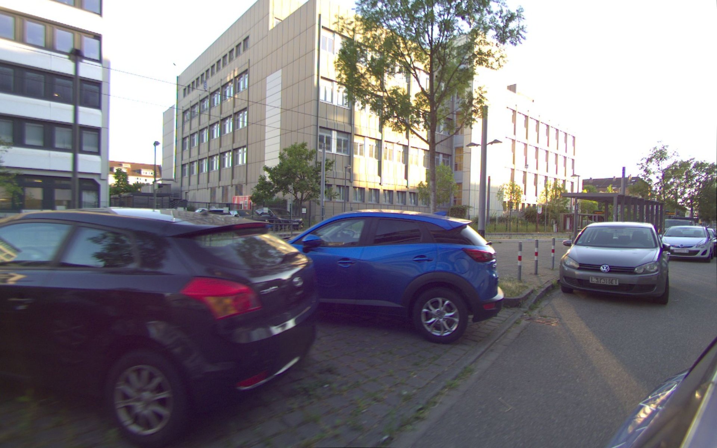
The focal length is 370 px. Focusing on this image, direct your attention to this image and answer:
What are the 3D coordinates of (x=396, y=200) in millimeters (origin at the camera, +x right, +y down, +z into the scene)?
(4820, -2160, 42374)

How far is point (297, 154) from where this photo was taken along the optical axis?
31.2m

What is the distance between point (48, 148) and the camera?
80.8ft

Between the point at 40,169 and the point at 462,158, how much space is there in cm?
4498

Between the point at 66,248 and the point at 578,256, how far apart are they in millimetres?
7978

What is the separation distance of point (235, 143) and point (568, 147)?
212 feet

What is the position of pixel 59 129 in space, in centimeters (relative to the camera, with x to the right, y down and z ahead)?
(-2003, -589, 2525)

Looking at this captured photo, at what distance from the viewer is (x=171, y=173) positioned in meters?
72.1

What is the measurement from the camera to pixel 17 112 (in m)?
23.4

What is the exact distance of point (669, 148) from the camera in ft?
84.1

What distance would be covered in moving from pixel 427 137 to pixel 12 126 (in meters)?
28.5

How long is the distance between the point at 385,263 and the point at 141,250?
2.76 m

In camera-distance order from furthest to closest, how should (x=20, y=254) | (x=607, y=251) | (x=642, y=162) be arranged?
(x=642, y=162) → (x=607, y=251) → (x=20, y=254)

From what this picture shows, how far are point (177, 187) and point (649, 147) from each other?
6901 centimetres

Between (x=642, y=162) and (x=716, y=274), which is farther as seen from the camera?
(x=642, y=162)

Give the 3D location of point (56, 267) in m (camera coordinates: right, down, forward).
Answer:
(-2.09, 0.32, 2.60)

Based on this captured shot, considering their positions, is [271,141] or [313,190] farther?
[271,141]

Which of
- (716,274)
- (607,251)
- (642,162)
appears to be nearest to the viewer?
(607,251)

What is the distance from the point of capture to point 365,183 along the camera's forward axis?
3924cm

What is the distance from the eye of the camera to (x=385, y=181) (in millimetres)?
41134

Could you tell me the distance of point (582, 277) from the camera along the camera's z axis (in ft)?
23.0

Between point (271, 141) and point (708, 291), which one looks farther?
point (271, 141)

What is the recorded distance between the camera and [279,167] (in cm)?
3039
